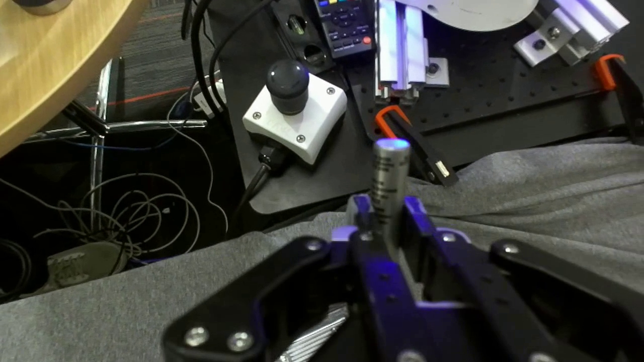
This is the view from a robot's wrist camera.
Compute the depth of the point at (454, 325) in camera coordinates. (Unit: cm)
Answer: Close to 8.9 cm.
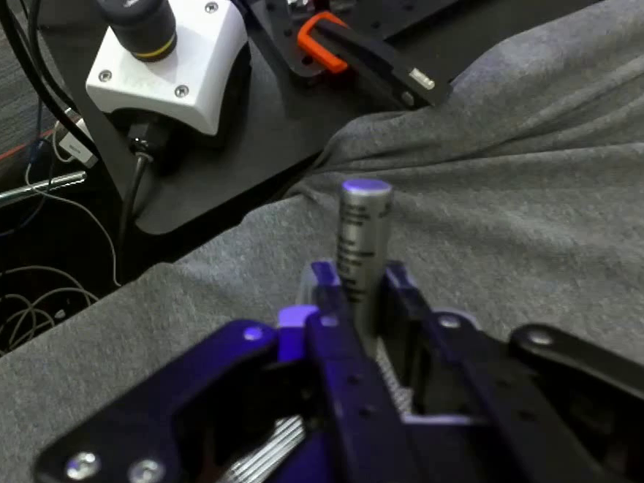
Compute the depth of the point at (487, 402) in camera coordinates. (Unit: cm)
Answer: Close to 9.5 cm.
